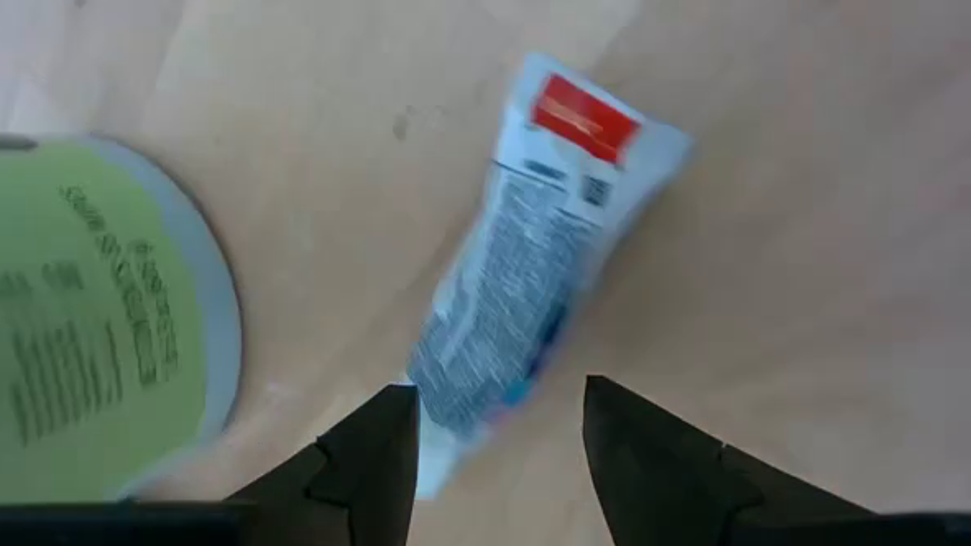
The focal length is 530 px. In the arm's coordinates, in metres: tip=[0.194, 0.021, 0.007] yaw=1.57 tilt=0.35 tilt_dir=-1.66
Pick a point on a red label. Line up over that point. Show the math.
Red label: pixel (570, 112)
Going straight down, the gripper lands at: (500, 392)
Offset right in the picture ≈ 0.011 m
Offset up in the picture ≈ 0.055 m
Picture right, in the arm's axes = (cos(yaw), sin(yaw)) = (cos(1.57), sin(1.57)) = (0.001, 1.000)
Picture up, in the arm's axes = (-sin(yaw), cos(yaw)) = (-1.000, 0.001)
Move = offset right × picture right + offset up × picture up = 0.011 × (0.001, 1.000) + 0.055 × (-1.000, 0.001) = (-0.055, 0.011) m
New position = tip + move = (0.194, 0.021) + (-0.055, 0.011) = (0.139, 0.032) m
Distance to move = √((-0.055)² + 0.011²) = 0.056 m
Already lined up (within 0.02 m)? 0.056 ≥ 0.02, so no
